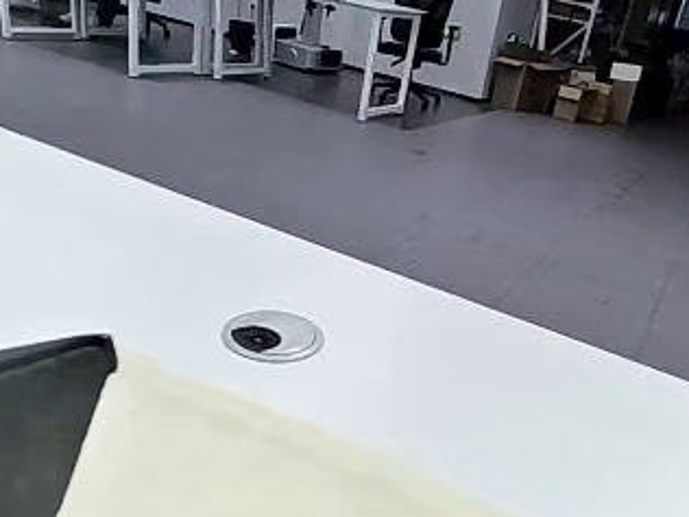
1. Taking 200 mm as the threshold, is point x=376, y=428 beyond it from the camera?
Yes.
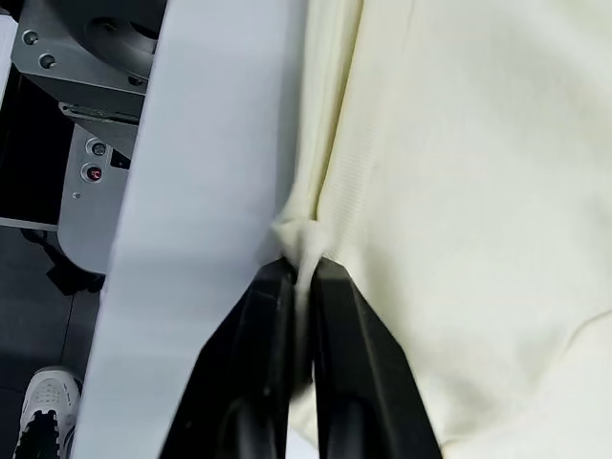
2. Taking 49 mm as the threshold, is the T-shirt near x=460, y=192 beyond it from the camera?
Yes.
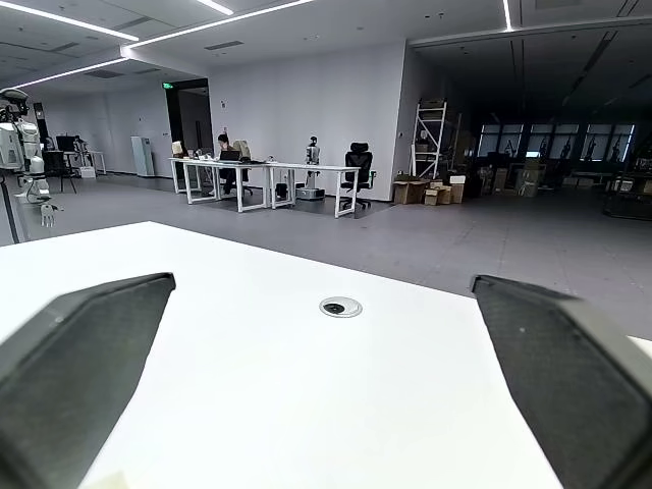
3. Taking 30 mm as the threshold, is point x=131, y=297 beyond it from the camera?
Yes.
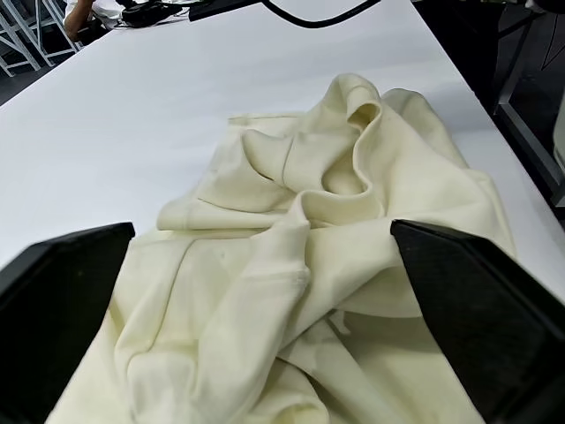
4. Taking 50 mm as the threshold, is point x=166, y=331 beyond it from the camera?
Yes.
